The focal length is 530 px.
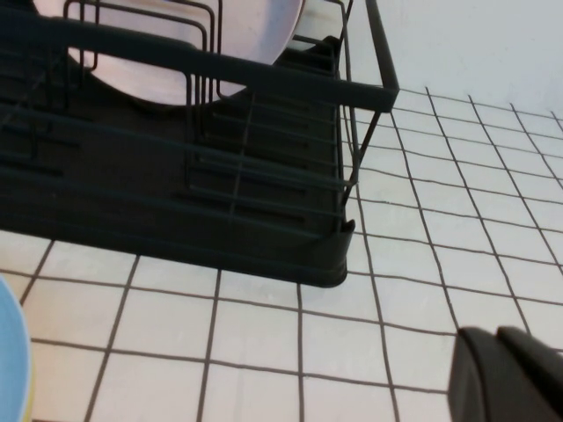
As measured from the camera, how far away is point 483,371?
0.093 meters

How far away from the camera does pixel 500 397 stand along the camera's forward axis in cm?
8.5

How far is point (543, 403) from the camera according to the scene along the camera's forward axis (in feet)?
0.276

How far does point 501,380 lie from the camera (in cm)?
9.0

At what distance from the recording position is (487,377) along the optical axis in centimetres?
9.1
